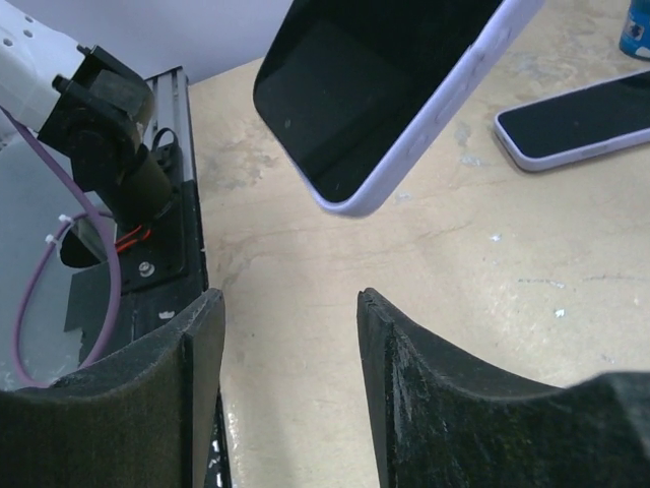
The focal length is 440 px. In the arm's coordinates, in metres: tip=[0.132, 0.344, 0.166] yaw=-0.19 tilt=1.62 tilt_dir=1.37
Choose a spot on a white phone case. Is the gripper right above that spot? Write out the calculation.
White phone case: at (533, 165)
Going straight down, the gripper lands at: (363, 443)
Offset right in the image ≈ 0.158 m
Offset up in the image ≈ 0.193 m
Image right, in the arm's axes = (cos(yaw), sin(yaw)) = (cos(-0.19), sin(-0.19)) = (0.982, -0.189)
Image up, in the arm's axes = (-sin(yaw), cos(yaw)) = (0.189, 0.982)
Move = offset right × image right + offset up × image up = 0.158 × (0.982, -0.189) + 0.193 × (0.189, 0.982) = (0.192, 0.160) m
Goal = tip + move = (0.132, 0.344) + (0.192, 0.160) = (0.324, 0.504) m
Length of the move = √(0.192² + 0.160²) = 0.250 m
Lined up (within 0.02 m)? 0.250 ≥ 0.02, so no
